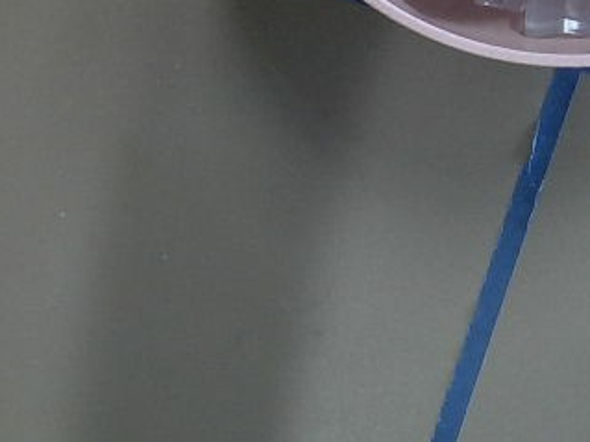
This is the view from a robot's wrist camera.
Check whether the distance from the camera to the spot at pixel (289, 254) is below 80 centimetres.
yes

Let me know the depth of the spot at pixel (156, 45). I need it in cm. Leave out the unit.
35.2

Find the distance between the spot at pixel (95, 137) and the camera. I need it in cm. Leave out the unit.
36.0

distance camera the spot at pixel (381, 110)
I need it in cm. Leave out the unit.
34.3

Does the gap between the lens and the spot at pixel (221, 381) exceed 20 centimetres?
yes

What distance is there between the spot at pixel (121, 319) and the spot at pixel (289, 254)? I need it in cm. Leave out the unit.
7.6

